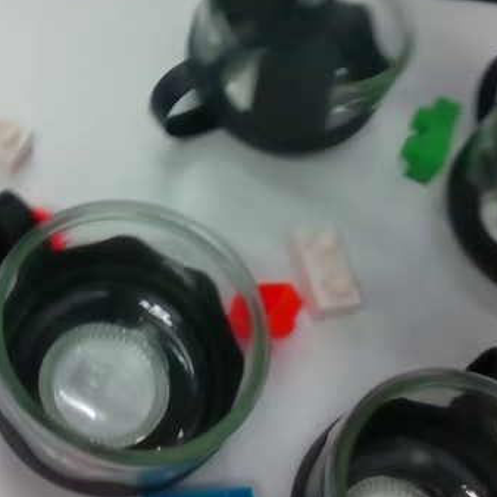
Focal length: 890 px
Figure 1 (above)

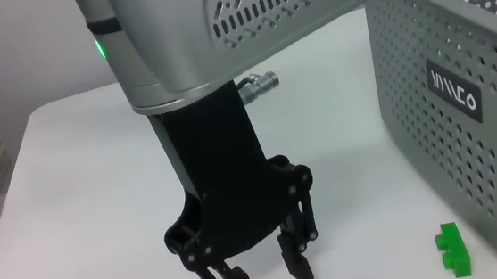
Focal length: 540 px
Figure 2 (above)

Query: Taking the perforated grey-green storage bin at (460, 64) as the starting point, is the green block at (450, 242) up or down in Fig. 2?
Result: Down
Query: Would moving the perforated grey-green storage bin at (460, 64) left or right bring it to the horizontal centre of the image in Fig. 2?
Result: Left
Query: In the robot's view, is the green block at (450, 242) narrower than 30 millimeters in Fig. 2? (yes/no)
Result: Yes
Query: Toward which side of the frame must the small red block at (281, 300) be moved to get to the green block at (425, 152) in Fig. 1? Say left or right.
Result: Right
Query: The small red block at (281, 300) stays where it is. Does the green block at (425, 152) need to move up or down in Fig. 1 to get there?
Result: Down
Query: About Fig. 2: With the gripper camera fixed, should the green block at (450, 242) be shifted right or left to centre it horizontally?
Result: Left
